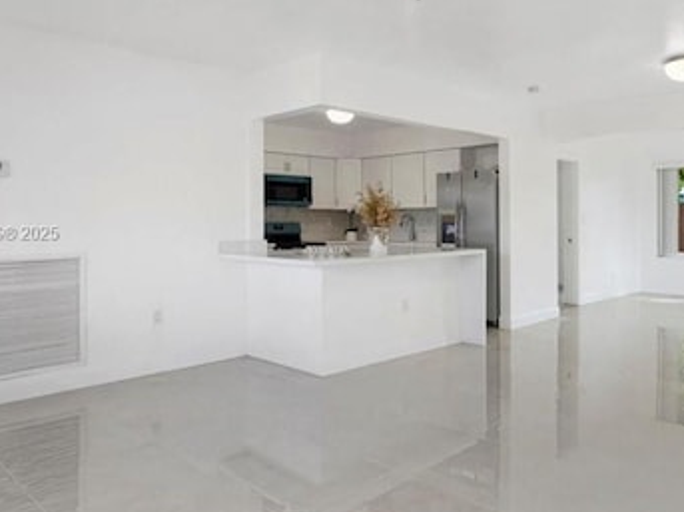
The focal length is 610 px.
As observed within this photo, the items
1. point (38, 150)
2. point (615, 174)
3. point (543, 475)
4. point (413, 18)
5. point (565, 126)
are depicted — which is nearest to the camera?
point (543, 475)

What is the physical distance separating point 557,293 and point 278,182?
3.60m

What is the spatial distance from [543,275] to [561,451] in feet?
13.4

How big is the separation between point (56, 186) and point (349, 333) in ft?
7.67

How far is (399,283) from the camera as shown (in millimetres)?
5311

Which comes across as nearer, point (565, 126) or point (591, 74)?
point (591, 74)

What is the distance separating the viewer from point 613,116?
607 centimetres

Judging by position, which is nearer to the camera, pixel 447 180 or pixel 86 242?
pixel 86 242

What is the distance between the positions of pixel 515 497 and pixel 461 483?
268 mm

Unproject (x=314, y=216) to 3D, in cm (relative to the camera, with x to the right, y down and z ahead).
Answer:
(-32, -54, 828)

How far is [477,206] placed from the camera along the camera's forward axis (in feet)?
21.9

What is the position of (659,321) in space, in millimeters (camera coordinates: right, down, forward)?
(3684, 771, 6594)

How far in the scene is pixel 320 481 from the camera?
2885 millimetres

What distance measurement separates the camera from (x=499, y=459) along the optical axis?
2.99 m

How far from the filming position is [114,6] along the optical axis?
3.94m

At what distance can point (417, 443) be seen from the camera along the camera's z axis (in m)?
3.28

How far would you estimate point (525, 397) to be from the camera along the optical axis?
3.99 meters

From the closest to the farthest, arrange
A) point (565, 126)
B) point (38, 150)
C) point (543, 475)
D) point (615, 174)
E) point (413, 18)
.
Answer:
1. point (543, 475)
2. point (413, 18)
3. point (38, 150)
4. point (565, 126)
5. point (615, 174)

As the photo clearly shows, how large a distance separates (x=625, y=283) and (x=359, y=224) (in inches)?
165

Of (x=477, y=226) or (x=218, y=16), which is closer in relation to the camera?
(x=218, y=16)

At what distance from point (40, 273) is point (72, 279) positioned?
7.9 inches

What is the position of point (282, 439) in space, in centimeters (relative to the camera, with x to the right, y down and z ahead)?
(-30, 100, 346)

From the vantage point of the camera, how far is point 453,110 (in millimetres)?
5741
